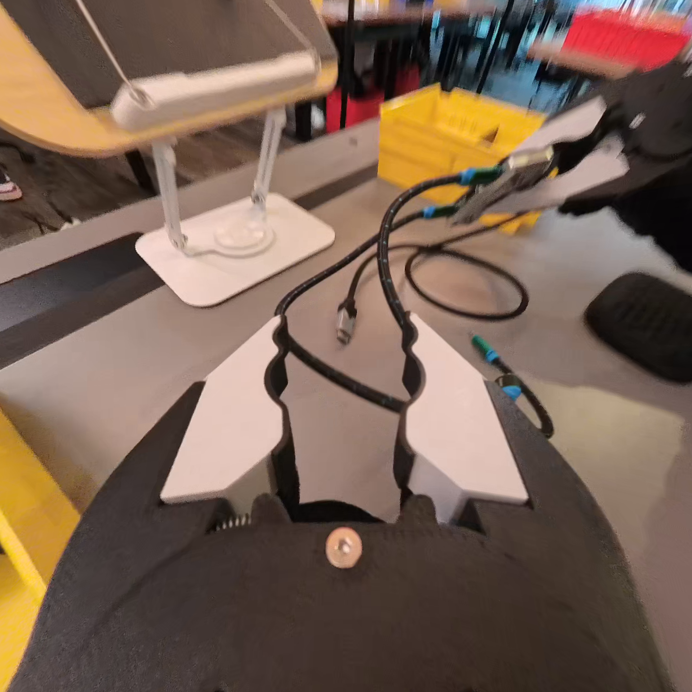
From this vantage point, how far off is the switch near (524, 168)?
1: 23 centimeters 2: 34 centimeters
1: 23 centimeters

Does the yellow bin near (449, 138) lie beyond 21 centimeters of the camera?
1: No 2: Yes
2: Yes

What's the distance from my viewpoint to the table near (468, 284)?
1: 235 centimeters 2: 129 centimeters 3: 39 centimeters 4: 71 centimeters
3: 39 centimeters

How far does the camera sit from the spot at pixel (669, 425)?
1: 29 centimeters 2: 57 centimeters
1: 29 centimeters

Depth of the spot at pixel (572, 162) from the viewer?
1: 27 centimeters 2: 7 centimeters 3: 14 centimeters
1: 27 centimeters

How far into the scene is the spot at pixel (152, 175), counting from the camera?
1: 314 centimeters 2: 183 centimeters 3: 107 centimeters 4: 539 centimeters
2: 183 centimeters

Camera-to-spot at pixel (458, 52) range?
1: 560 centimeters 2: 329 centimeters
2: 329 centimeters

